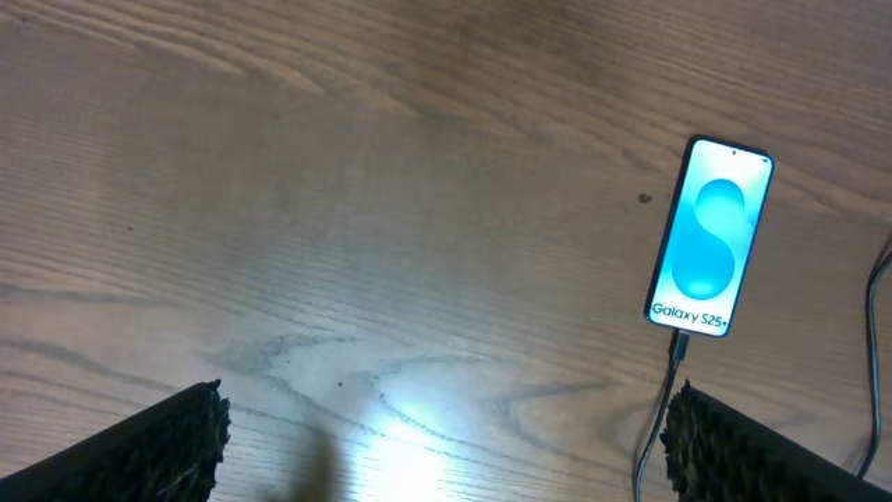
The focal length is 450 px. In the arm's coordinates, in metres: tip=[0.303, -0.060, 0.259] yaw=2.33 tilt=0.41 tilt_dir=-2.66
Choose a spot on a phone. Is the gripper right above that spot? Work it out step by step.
Phone: at (722, 183)
Where the gripper would land: (407, 272)
Error right in the image ≈ 0.259 m
Error up in the image ≈ 0.075 m
Image right, in the arm's axes = (cos(yaw), sin(yaw)) = (cos(2.33), sin(2.33)) = (-0.688, 0.725)
Image up, in the arm's axes = (-sin(yaw), cos(yaw)) = (-0.725, -0.688)
Move = error right × image right + error up × image up = 0.259 × (-0.688, 0.725) + 0.075 × (-0.725, -0.688) = (-0.233, 0.136) m
New position = tip + move = (0.303, -0.060) + (-0.233, 0.136) = (0.070, 0.076) m
Length of the move = √((-0.233)² + 0.136²) = 0.270 m
Lined up (within 0.02 m)? 0.270 ≥ 0.02, so no
